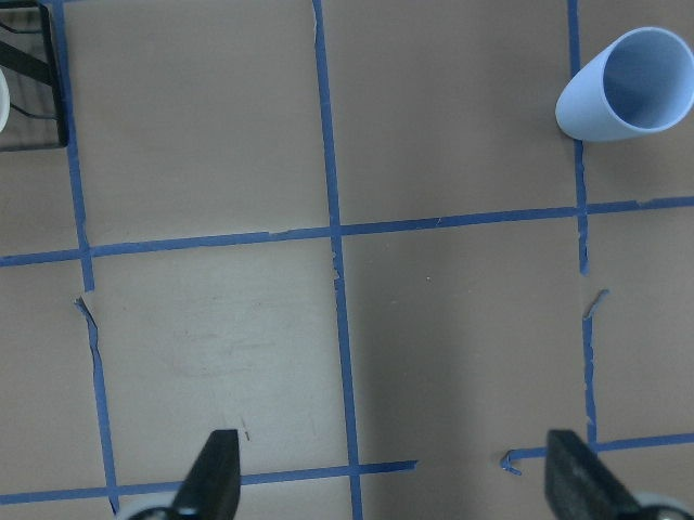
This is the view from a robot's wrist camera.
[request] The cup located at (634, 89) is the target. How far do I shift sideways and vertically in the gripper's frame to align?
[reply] right by 23.8 centimeters and up by 17.7 centimeters
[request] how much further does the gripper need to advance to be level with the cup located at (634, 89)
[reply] 30.8 centimeters
